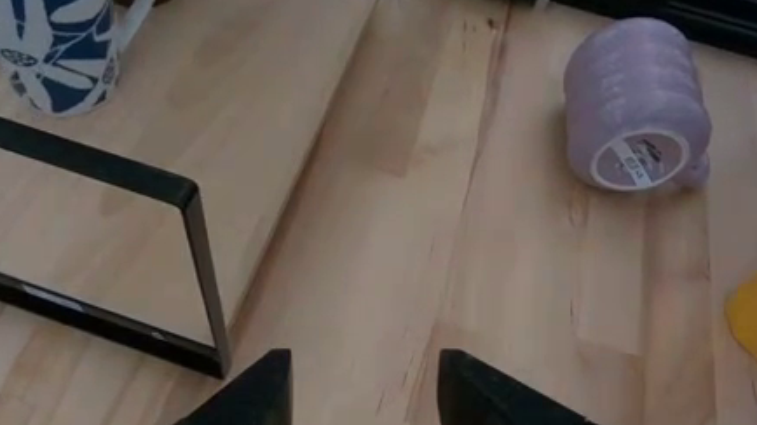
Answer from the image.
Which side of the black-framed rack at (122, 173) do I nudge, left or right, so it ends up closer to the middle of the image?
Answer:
left
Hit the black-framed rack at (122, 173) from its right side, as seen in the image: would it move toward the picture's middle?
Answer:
no
